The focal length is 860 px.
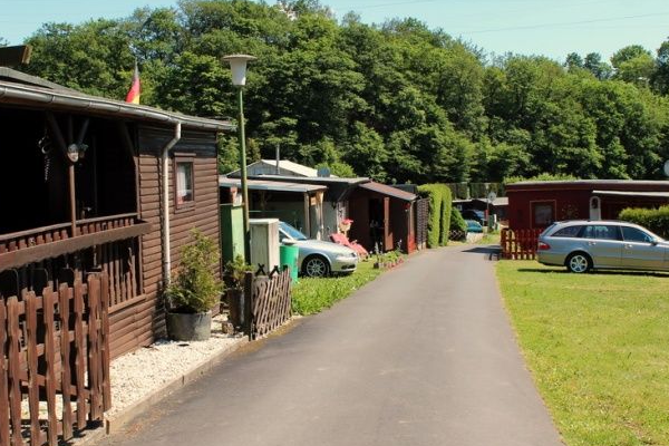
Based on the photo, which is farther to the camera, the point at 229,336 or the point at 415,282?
the point at 415,282

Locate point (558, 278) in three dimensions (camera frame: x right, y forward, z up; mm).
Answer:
(6221, 24315, -1532)

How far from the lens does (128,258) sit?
12462mm

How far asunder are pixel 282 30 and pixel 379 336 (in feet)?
214

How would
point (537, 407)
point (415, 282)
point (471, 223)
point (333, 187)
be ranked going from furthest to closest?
1. point (471, 223)
2. point (333, 187)
3. point (415, 282)
4. point (537, 407)

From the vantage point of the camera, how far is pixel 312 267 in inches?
941

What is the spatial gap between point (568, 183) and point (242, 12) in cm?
4799

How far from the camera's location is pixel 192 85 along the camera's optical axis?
6188 centimetres

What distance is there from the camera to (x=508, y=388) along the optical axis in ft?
32.6

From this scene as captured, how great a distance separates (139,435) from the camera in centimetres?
813

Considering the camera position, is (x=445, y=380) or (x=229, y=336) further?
(x=229, y=336)

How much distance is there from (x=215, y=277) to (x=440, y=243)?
31.7 meters

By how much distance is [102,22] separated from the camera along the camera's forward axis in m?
75.0

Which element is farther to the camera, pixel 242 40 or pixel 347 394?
pixel 242 40

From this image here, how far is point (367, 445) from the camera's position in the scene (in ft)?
24.8

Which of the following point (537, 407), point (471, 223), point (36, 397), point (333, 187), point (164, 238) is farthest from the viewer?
point (471, 223)

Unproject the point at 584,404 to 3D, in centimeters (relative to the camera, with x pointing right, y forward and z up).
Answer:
(263, 921, -190)

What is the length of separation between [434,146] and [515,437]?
214ft

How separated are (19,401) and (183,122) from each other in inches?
305

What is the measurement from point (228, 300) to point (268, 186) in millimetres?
13117

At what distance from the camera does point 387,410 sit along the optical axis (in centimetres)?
882

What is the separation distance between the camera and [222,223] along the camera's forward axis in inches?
700

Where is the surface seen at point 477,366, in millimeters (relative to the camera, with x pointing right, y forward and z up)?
(1846, 11263, -1846)
